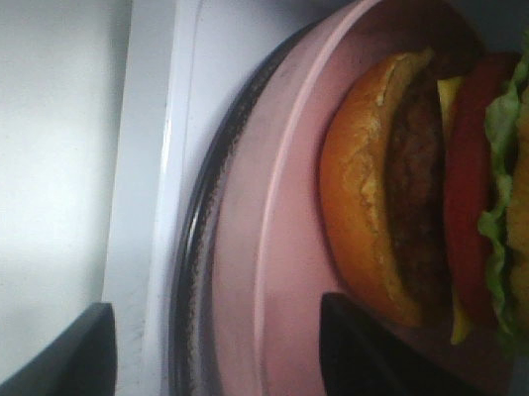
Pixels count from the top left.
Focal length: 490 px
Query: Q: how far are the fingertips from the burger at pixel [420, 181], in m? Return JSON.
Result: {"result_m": 0.083}
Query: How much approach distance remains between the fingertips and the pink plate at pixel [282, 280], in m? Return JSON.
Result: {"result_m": 0.050}
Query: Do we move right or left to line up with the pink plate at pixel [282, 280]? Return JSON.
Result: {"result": "right"}
